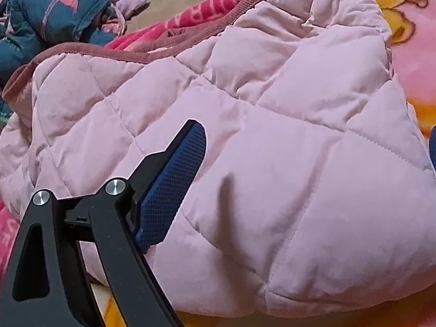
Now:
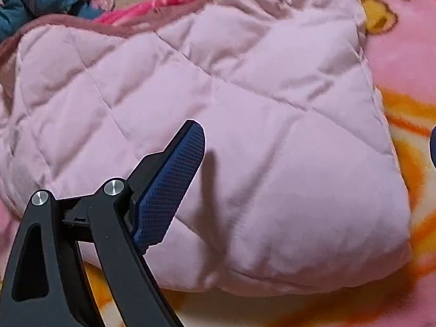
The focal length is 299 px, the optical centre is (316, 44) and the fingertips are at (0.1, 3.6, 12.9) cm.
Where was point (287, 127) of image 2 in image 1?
[326, 150]
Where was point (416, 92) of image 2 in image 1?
out of view
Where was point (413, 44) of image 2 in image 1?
[433, 51]
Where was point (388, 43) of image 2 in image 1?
[408, 53]
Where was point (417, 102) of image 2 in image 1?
out of view
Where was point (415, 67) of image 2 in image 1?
out of view
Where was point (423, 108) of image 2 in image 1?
out of view
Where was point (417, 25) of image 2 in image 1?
[435, 32]
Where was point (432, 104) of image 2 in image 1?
out of view
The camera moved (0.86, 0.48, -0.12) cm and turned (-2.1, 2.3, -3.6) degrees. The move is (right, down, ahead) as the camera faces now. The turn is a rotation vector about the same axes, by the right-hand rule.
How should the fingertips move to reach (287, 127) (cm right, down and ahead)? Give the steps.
Same point in image 1: (326, 150)
Lens distortion: small
Without the rotation = (326, 150) rotated by (2.1, -2.3, 3.6) degrees = (308, 138)
Shift in x = 308 - 287 = 21 px
Pixels from centre = 308 - 316 = -8 px
Depth = (focal length × move right - pixels from centre × move ahead) / shift = (299 × 0.86 - (-8) × (-0.12)) / 21 = (257.14 - 0.96) / 21 = 256.18 / 21 = 12.2 cm
Right of the camera = (x - centre x) × depth / focal length = (287 - 316) × 12.2 / 299 = -1.2 cm
Down from the camera = (y - centre y) × depth / focal length = (127 - 44) × 12.2 / 299 = 3.4 cm
Offset = (right, down, depth) - fingertips = (-1.2, 3.4, 12.2) - (0.1, 3.6, 12.9) = (-1.3, -0.2, -0.7) cm
Between the fingers? yes
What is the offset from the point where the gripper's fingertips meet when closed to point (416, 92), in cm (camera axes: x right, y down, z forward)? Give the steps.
Same point in image 1: out of view, so can't triangulate
Depth by eye ≈ 25.8 cm
Right of the camera ≈ 9.0 cm
Down from the camera ≈ 4.3 cm
Offset = (right, down, depth) - fingertips = (9.0, 4.3, 25.8) - (0.1, 3.6, 12.9) = (8.9, 0.7, 12.9) cm
Between the fingers? no
